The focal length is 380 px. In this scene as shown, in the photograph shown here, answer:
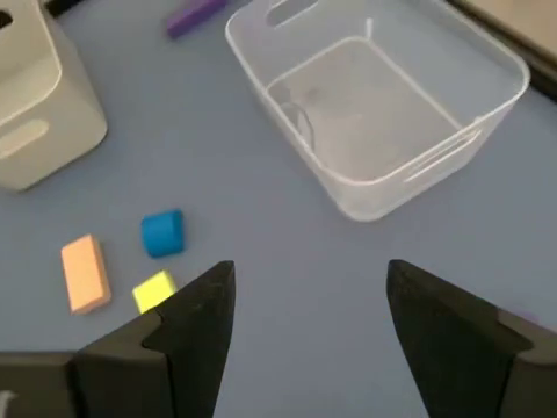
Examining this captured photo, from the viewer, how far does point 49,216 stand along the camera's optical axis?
0.360 metres

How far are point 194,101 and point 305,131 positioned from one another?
0.409ft

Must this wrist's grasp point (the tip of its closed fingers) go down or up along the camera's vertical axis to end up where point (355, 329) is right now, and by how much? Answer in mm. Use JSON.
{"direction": "down", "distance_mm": 67}

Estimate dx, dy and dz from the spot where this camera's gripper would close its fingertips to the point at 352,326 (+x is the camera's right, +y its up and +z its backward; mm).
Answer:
(44, -65, -159)

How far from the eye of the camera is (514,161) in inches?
11.45

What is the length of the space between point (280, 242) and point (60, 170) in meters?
0.247

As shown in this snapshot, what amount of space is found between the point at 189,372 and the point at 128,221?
0.301 m

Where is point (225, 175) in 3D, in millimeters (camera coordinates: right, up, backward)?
(-48, 30, -339)

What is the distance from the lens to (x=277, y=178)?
327 mm

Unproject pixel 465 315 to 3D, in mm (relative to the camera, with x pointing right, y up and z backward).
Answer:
(35, -20, -71)

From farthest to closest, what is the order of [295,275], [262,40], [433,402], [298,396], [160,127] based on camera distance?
[160,127], [262,40], [295,275], [298,396], [433,402]

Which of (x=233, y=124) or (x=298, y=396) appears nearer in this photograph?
(x=298, y=396)

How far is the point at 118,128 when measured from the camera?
0.388m

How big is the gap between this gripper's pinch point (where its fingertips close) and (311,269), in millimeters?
184

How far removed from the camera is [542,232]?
0.268 m

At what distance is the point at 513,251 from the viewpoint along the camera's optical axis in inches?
10.52

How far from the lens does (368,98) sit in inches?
13.40

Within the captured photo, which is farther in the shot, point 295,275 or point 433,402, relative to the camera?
point 295,275

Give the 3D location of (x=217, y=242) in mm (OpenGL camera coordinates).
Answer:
(-51, -28, -314)

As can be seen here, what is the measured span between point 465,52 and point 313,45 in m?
0.134

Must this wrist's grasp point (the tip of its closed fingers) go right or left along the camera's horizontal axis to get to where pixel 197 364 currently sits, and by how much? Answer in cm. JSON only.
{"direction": "left", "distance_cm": 2.4}

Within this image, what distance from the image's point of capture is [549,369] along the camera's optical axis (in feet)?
0.169

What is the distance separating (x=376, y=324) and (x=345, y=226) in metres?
0.077

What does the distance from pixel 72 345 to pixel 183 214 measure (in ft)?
0.459

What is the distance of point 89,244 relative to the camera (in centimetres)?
32.0

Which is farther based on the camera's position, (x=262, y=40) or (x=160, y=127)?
(x=160, y=127)

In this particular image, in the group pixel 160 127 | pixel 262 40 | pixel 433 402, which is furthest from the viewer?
pixel 160 127
